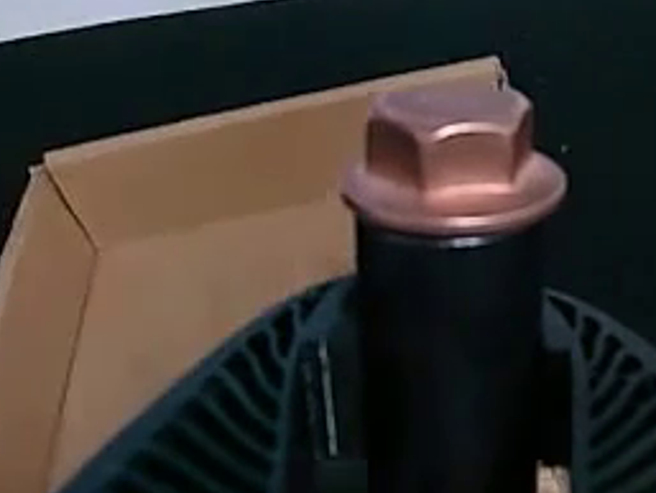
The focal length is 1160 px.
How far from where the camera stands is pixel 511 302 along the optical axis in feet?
0.380

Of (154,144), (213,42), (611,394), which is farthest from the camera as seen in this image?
(213,42)

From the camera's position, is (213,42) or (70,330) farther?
(213,42)

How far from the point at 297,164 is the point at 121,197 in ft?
0.198

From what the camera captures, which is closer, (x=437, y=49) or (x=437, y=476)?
(x=437, y=476)

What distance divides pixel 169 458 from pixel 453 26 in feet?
1.211

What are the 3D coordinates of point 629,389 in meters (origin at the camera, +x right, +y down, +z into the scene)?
(0.029, 0.014, 0.110)

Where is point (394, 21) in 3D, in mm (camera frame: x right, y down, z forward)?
(26, -90, 462)

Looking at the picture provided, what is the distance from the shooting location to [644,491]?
9.6 cm

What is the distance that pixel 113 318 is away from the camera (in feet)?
1.305

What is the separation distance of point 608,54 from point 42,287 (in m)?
0.211

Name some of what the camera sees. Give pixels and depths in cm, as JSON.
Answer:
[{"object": "sleeve", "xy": [447, 348], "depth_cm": 11.7}, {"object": "box", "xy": [172, 277], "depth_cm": 40.1}]

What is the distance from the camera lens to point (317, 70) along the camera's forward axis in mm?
457

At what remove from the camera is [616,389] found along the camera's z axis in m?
0.111

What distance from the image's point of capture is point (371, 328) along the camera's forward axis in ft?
0.396

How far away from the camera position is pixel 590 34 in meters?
0.425

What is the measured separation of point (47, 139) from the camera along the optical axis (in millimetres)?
478

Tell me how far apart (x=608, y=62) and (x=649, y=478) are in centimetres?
33.6
